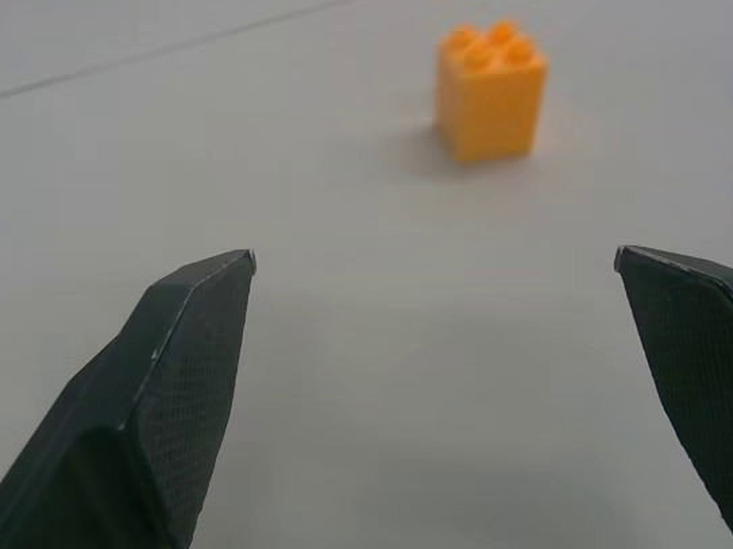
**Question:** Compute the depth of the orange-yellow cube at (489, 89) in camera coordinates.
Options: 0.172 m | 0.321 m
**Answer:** 0.172 m

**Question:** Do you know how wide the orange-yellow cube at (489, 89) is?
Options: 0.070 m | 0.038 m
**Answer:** 0.038 m

